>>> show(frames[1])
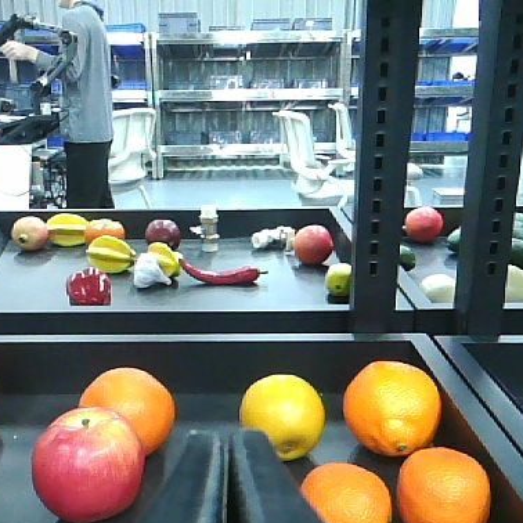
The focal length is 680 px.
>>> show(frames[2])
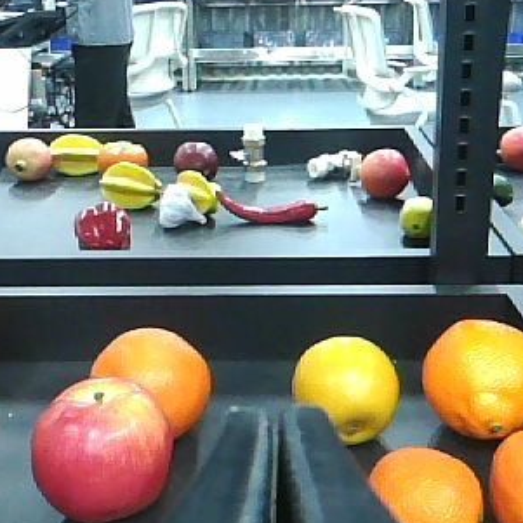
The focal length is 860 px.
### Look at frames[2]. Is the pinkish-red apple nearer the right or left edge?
left

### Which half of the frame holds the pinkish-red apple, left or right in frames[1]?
left

